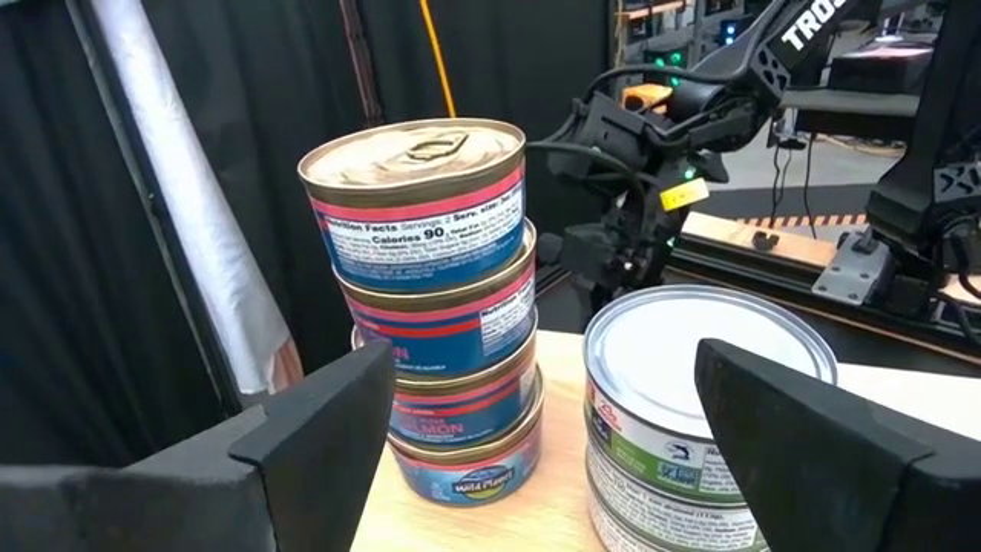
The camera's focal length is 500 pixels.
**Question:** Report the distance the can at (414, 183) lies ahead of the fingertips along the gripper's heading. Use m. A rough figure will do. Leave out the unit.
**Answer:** 0.06

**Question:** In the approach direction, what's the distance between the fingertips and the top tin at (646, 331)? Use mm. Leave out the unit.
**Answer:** 84

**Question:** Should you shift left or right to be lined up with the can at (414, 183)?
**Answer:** left

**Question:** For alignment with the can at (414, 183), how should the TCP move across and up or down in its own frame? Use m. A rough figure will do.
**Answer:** left 0.04, up 0.03

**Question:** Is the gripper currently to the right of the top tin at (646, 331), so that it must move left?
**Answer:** No.

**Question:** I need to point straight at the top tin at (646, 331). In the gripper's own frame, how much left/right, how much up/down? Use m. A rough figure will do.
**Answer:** right 0.05, down 0.03

